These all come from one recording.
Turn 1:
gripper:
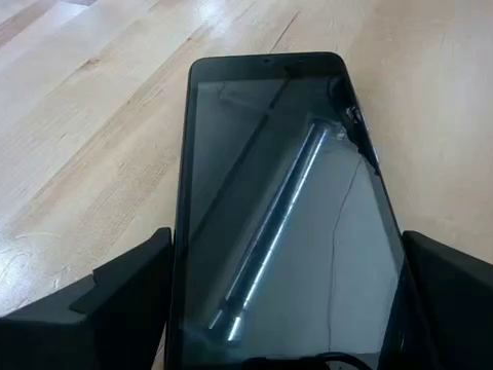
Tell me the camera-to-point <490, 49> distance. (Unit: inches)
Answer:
Somewhere near 6.6 inches.
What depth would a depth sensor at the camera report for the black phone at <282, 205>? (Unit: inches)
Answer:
It's about 3.8 inches away.
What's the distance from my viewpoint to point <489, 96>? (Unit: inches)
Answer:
Around 5.9 inches.
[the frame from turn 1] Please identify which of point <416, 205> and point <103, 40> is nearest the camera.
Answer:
Point <416, 205> sits closer.
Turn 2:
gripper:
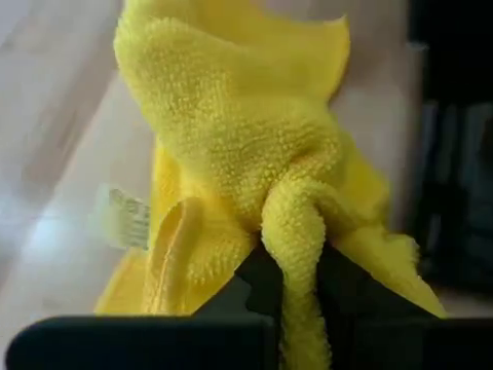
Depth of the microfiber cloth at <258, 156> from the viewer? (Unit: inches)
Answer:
I'd say 3.7 inches.
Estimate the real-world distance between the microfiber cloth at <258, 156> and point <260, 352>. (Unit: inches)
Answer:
About 2.5 inches apart.
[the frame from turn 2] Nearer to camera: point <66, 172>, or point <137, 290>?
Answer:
Pretty sure it's point <137, 290>.
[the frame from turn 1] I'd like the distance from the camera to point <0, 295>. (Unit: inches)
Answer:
Depth: 4.7 inches.
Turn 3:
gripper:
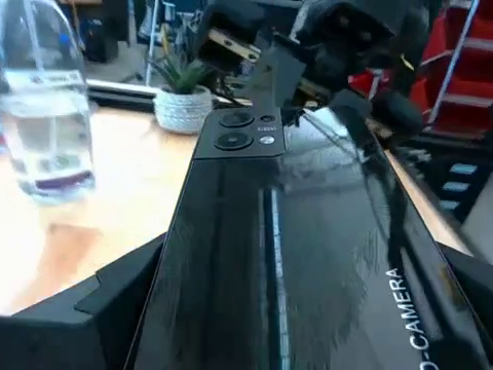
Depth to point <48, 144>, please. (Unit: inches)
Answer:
Roughly 13.1 inches from the viewpoint.
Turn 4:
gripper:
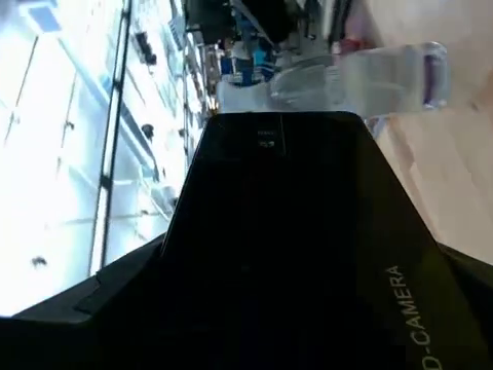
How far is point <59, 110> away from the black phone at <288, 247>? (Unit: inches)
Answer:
Around 157.6 inches, point to point.
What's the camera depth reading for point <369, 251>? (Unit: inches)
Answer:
3.1 inches.
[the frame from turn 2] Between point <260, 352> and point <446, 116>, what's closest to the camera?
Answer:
Point <260, 352> is in front.
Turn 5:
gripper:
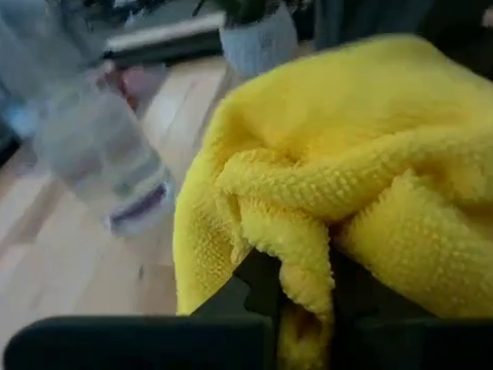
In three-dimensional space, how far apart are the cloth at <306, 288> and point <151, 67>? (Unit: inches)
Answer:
Close to 18.5 inches.
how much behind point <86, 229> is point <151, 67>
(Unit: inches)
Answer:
By about 7.1 inches.
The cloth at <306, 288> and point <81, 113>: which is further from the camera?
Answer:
That would be point <81, 113>.
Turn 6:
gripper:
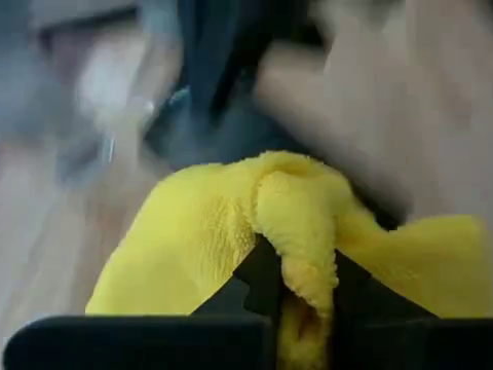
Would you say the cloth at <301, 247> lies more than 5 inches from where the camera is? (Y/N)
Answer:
N.
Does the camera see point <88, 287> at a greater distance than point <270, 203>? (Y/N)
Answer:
Y.
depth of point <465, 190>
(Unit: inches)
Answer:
It's about 10.0 inches away.
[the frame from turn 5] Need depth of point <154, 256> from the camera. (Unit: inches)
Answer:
I'd say 9.9 inches.
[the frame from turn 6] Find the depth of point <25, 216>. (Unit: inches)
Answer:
Close to 14.3 inches.
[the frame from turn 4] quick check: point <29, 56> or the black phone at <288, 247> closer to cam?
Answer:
the black phone at <288, 247>
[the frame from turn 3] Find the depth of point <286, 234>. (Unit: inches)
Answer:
Close to 3.9 inches.
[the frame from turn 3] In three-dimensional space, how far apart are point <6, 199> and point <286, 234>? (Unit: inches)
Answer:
approx 14.5 inches
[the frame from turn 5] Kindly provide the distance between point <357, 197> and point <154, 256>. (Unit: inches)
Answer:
roughly 8.0 inches
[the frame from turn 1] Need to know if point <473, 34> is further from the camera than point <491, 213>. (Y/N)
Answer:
Y.
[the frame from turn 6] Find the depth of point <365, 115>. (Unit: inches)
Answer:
Point <365, 115> sits about 13.0 inches away.
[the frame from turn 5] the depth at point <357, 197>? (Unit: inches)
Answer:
The depth is 3.2 inches.
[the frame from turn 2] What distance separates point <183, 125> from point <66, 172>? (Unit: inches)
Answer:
Best guess: 3.6 inches.
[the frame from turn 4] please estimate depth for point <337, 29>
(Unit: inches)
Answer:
Somewhere near 27.0 inches.
